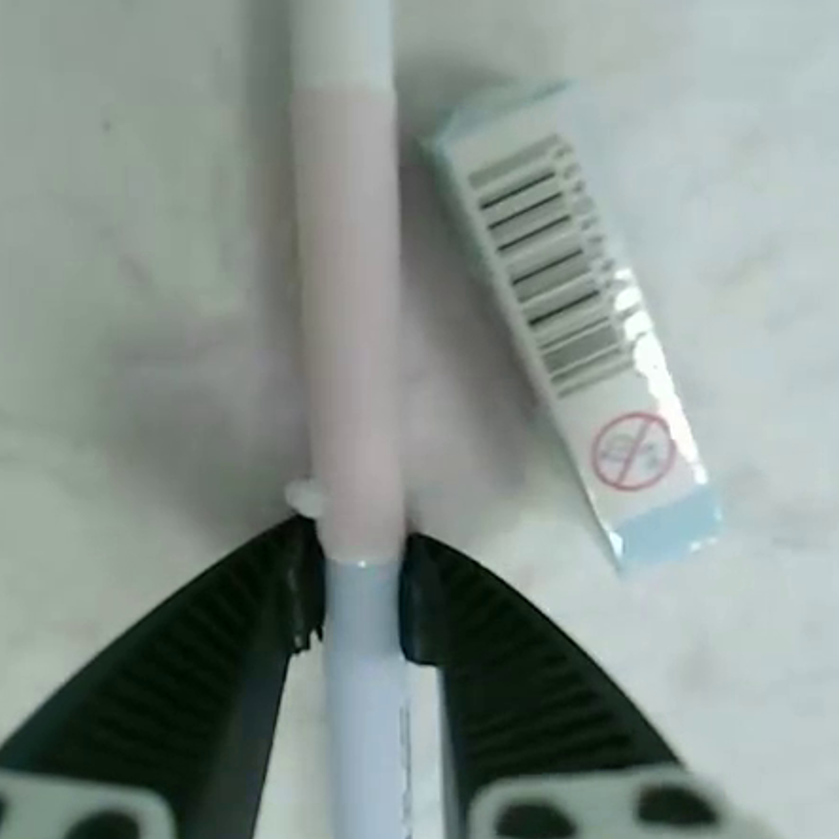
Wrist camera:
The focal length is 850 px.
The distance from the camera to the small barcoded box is 3.9 inches.
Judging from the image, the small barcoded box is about 2.4 inches long.
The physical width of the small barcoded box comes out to 0.6 inches.
